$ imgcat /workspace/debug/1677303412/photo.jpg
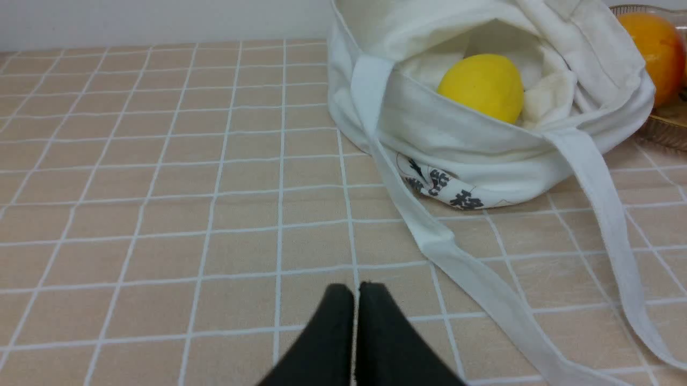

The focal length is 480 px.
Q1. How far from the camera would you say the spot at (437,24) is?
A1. 0.403 meters

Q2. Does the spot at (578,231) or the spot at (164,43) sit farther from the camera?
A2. the spot at (164,43)

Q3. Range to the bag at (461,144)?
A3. 0.309 meters

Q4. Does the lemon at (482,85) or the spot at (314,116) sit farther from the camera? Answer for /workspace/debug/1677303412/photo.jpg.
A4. the spot at (314,116)

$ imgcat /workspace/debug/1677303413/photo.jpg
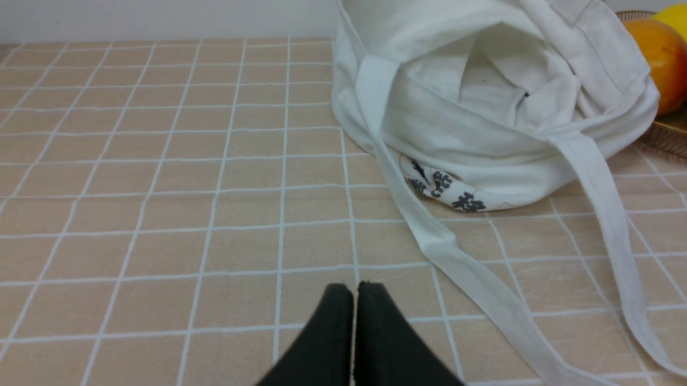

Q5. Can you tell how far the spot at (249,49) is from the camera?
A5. 0.519 meters

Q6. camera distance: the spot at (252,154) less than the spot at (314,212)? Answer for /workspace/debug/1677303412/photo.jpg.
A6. no

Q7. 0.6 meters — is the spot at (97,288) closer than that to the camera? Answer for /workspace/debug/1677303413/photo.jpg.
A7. yes

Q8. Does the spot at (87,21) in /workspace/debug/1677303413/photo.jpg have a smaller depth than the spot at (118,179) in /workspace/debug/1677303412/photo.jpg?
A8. no

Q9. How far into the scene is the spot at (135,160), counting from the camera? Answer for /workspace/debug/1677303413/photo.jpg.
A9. 0.376 meters

